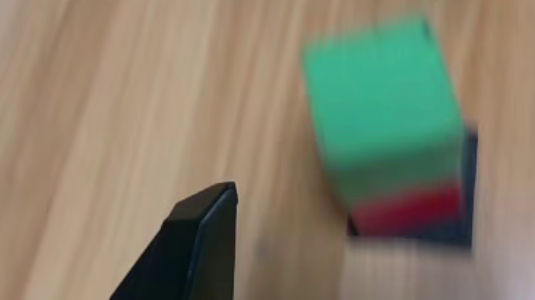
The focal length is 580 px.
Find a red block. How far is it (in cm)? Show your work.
Location: (417, 210)
Edges: (355, 227), (461, 197)
Span in pixels = sqrt((461 - 355)^2 + (227 - 197)^2) = 110 px
Actual span: about 4.1 cm
Depth = focal length * actual span / span in pixels = 580 * 4.1 / 110 = 21.6 cm
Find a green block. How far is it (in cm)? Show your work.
Location: (380, 92)
Edges: (364, 31), (404, 193)
Span in pixels = sqrt((404 - 364)^2 + (193 - 31)^2) = 167 px
Actual span: about 5.5 cm
Depth = focal length * actual span / span in pixels = 580 * 5.5 / 167 = 19.1 cm
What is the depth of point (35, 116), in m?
0.280
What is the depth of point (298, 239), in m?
0.236
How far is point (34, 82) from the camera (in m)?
0.288
